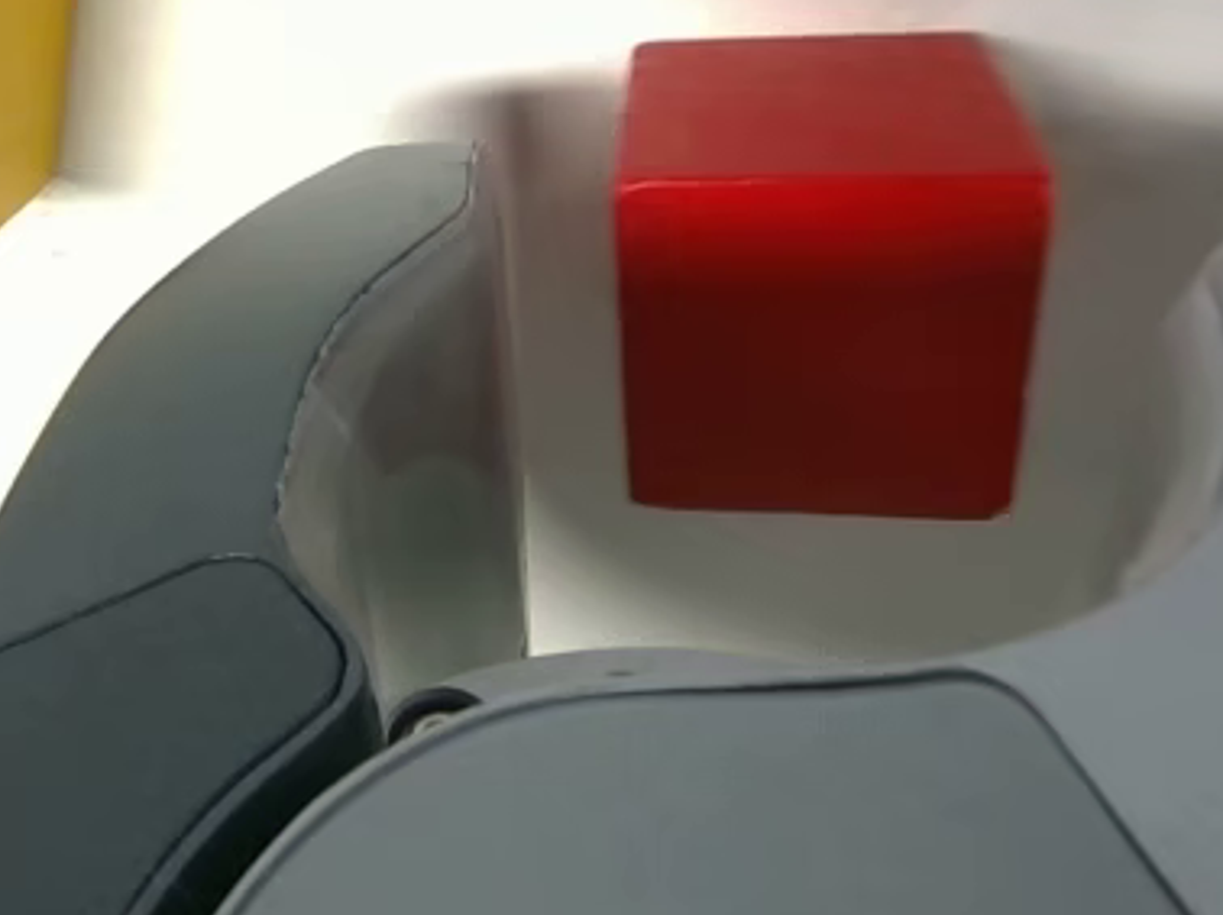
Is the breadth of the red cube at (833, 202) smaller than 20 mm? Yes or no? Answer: no
